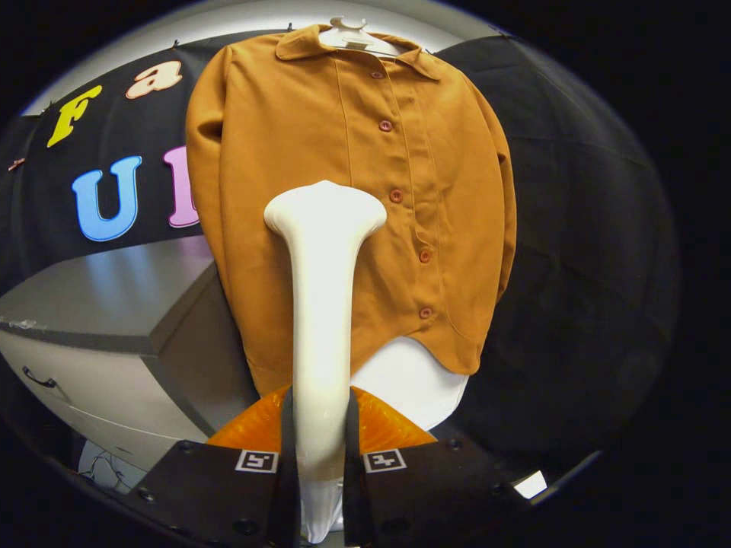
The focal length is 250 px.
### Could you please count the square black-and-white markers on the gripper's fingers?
There are two square markers on the gripper's fingers.

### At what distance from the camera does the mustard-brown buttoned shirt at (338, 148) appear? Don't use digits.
twenty-three centimetres

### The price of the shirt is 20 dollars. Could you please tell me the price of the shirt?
20 dollars.

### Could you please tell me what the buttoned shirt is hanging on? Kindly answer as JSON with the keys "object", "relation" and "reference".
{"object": "buttoned shirt", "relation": "on", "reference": "hanger"}

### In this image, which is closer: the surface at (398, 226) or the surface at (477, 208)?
the surface at (398, 226)

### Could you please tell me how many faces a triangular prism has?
A triangular prism has five faces.

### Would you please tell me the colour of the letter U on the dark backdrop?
The letter U is blue.

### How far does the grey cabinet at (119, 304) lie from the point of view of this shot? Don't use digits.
twelve centimetres

